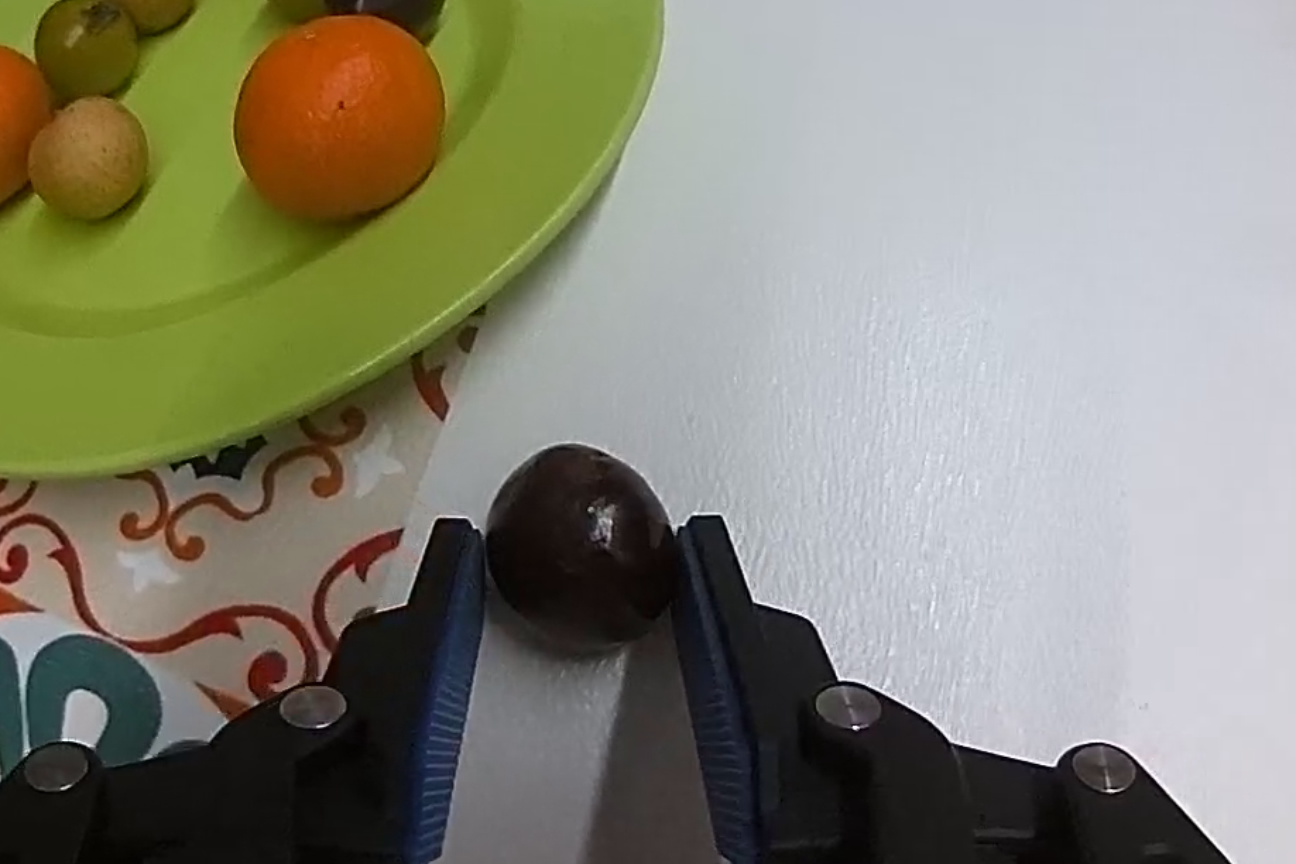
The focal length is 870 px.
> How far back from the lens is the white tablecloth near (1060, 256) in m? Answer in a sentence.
It's roughly 0.158 m from the lens.
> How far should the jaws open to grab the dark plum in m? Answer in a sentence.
I'd put it at 0.029 m.
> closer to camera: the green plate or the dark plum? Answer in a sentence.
That's the dark plum.
